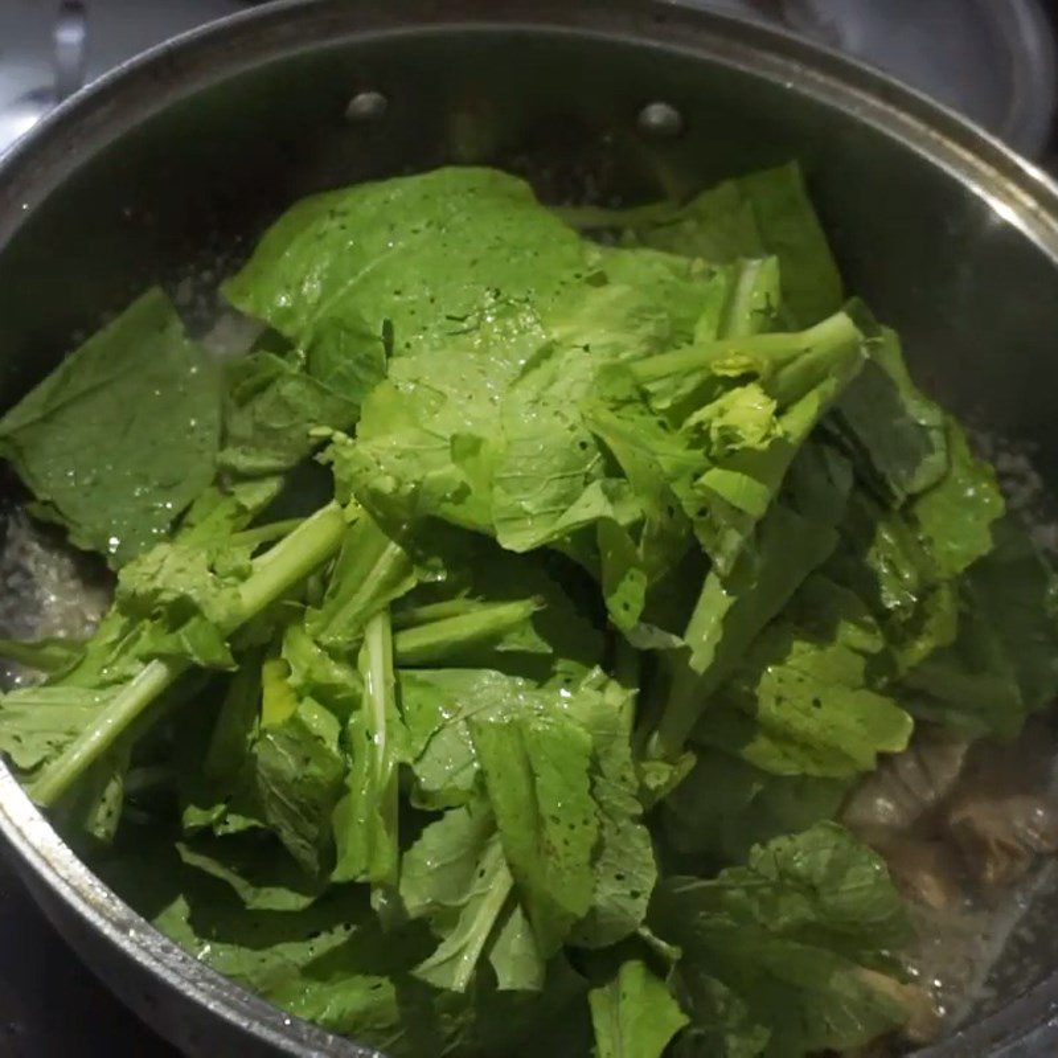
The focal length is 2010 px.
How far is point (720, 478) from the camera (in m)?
0.462
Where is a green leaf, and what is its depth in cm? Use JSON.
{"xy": [411, 261], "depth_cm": 52.2}
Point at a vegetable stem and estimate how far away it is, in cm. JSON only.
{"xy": [167, 672], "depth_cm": 45.7}
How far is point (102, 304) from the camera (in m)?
0.542
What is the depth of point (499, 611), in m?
0.471
